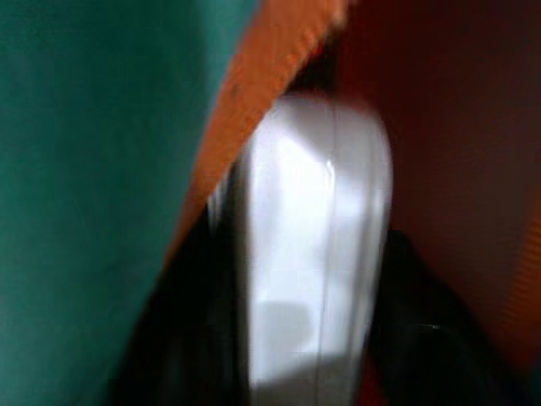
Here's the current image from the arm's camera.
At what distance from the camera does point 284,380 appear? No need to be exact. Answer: 7 centimeters
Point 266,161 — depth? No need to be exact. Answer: 6 centimeters
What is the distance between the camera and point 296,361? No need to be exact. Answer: 7 centimeters
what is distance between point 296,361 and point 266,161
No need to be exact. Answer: 4 centimeters
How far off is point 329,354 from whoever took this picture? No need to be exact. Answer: 7 centimeters
